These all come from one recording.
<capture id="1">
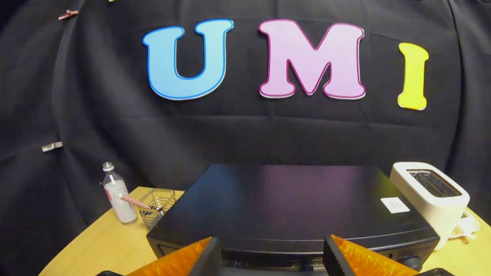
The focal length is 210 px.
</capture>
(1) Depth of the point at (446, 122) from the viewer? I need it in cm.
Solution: 61.4 centimeters
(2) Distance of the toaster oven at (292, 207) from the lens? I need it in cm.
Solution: 23.2 centimeters
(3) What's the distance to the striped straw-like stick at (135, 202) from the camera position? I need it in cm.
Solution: 39.3 centimeters
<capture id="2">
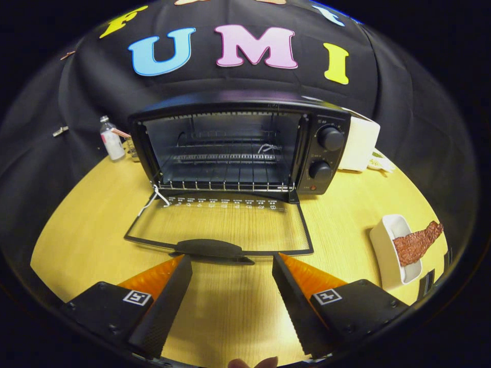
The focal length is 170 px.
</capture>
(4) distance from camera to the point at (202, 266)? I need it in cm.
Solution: 19.1 centimeters
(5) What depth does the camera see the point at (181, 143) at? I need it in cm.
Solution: 36.3 centimeters
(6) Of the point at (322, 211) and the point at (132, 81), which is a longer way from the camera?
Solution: the point at (132, 81)
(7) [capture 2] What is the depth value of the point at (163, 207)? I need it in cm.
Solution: 27.3 centimeters
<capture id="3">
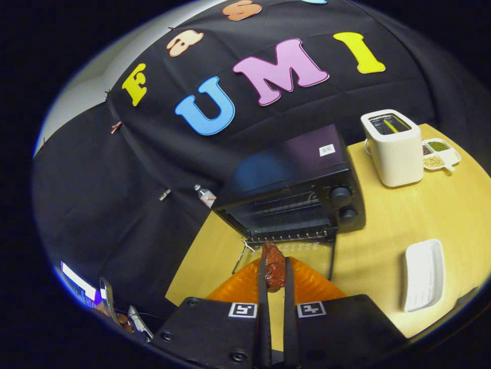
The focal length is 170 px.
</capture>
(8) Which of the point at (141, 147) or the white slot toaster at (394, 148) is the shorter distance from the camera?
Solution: the white slot toaster at (394, 148)
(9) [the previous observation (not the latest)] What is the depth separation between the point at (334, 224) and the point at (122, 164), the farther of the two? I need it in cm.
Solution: 17.9 centimeters
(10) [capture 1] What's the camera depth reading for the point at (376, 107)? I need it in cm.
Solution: 63.2 centimeters
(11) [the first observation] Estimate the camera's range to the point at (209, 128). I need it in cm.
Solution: 68.8 centimeters
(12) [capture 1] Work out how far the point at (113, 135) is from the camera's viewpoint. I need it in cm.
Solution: 68.3 centimeters
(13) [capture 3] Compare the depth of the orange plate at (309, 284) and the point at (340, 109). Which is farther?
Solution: the point at (340, 109)
